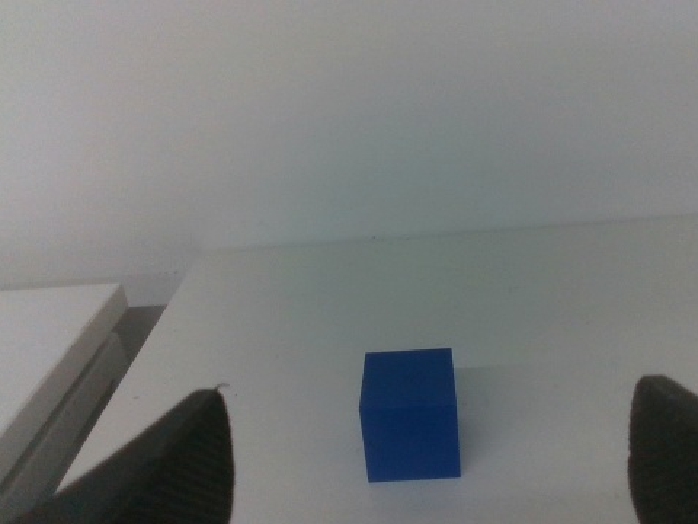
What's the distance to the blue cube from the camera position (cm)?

34.6 cm

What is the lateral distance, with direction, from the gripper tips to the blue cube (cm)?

0.5 cm to the left

